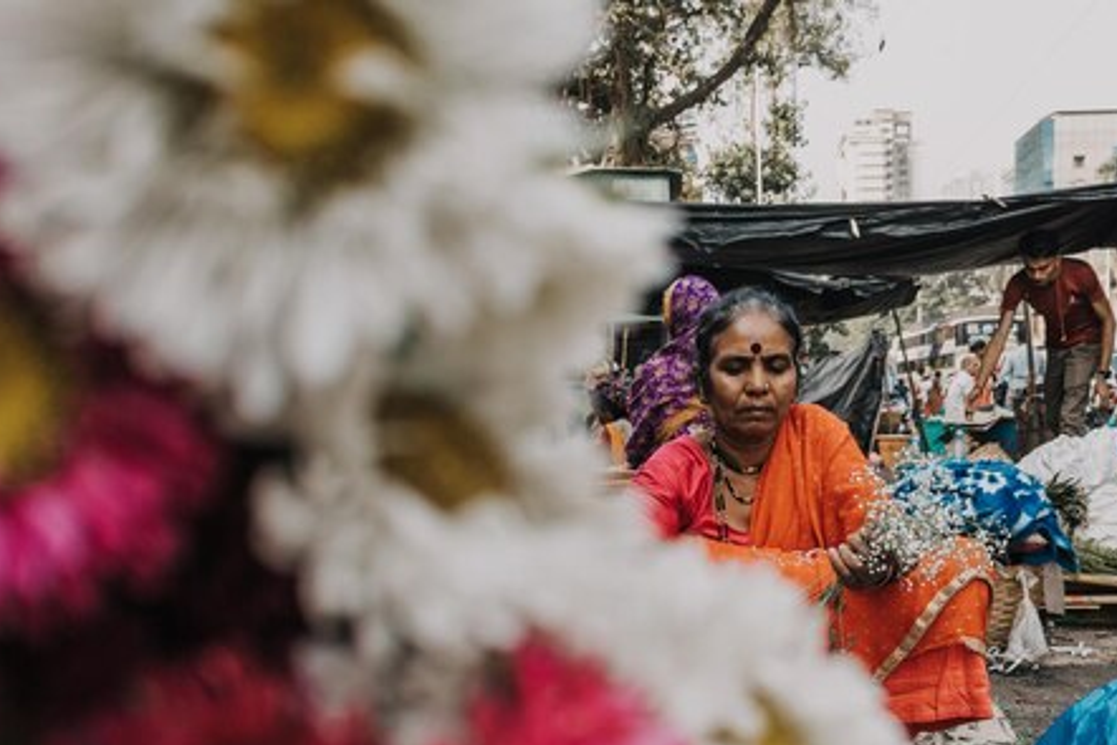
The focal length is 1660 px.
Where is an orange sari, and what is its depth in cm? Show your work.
Position in the image: (873, 619)
Edge pixels: (774, 443), (981, 718)
Size in pixels = sqrt((981 - 774)^2 + (718 - 443)^2) = 344 px
Real size ≈ 53.3 cm
Depth = focal length * real size / size in pixels = 1660 * 53.3 / 344 = 257.2 cm
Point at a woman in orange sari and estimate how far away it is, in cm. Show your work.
Position in the image: (817, 518)
Edge pixels: (701, 321), (979, 715)
Size in pixels = sqrt((979 - 701)^2 + (715 - 321)^2) = 482 px
Real size ≈ 75.1 cm
Depth = focal length * real size / size in pixels = 1660 * 75.1 / 482 = 258.6 cm
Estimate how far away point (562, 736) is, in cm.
123.2
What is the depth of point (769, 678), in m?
1.320
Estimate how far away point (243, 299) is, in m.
1.218
